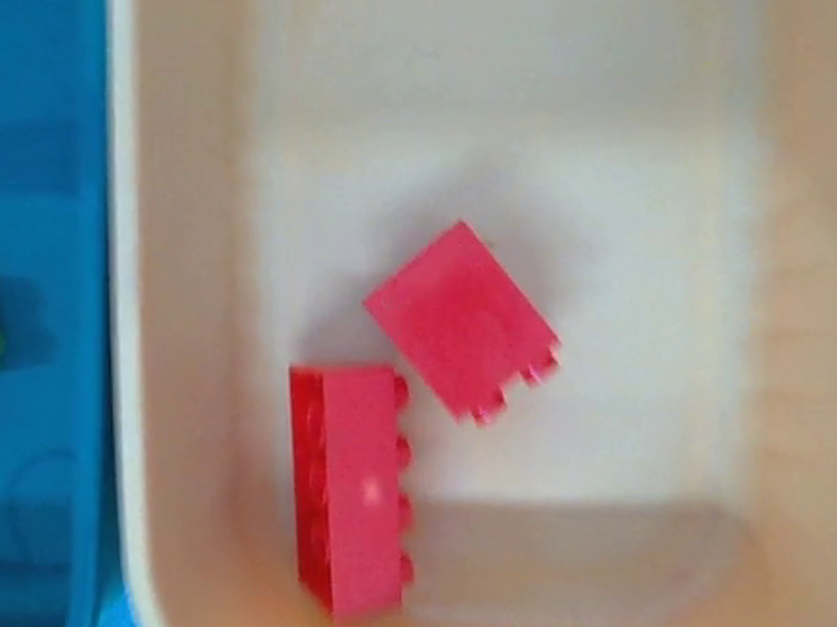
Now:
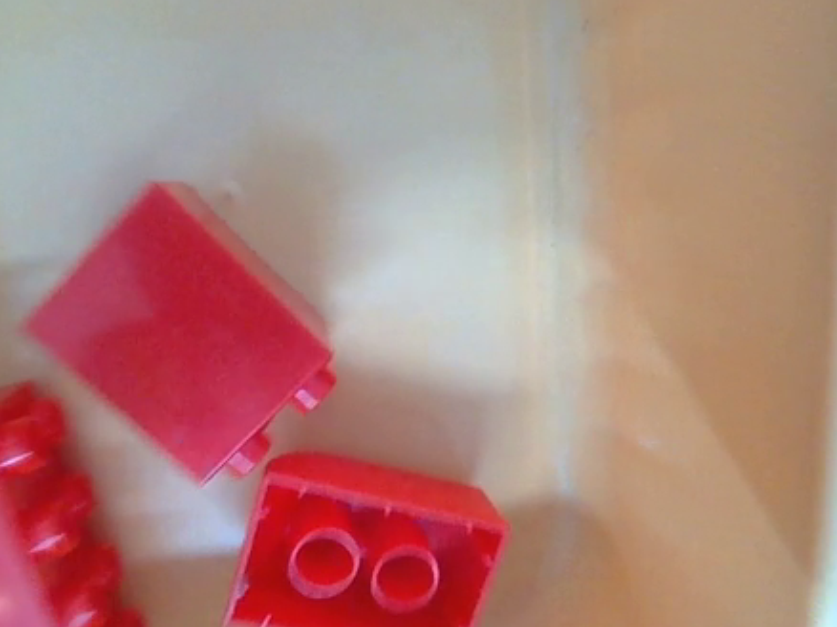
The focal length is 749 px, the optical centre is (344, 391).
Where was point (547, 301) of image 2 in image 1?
[717, 342]
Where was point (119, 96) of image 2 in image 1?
[431, 174]
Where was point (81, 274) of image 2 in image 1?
[406, 271]
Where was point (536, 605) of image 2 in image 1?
[686, 584]
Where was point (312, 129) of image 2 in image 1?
[556, 205]
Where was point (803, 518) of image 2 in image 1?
out of view
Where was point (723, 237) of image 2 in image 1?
out of view
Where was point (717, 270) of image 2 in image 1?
out of view
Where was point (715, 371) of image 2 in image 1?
out of view
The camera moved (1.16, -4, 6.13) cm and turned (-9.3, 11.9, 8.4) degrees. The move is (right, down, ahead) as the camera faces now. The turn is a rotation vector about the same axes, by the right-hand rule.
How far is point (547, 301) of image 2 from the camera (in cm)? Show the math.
Match in image 1: (717, 342)
Lens distortion: small
Without the rotation = (717, 342) rotated by (9.3, -11.9, -8.4) degrees = (528, 185)
Parallax in y = 185 - 301 = -116 px
Pixels from centre = 185 - 391 = -206 px
Depth = (focal length * move down - pixels from centre * move ahead) / parallax = (749 * (-4) - (-206) * 6.13) / (-116) = (-2996 - (-1262.78)) / (-116) = -1733.22 / (-116) = 14.9 cm
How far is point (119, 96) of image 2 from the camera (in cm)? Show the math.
Match in image 1: (431, 174)
Lens distortion: small
Without the rotation = (431, 174) rotated by (9.3, -11.9, -8.4) degrees = (231, 34)
Parallax in x = 231 - 119 = 112 px
Pixels from centre = 231 - 344 = -113 px
Depth = (focal length * move right - pixels from centre * move ahead) / parallax = (749 * 1.16 - (-113) * 6.13) / 112 = (868.84 - (-692.69)) / 112 = 1561.53 / 112 = 13.9 cm
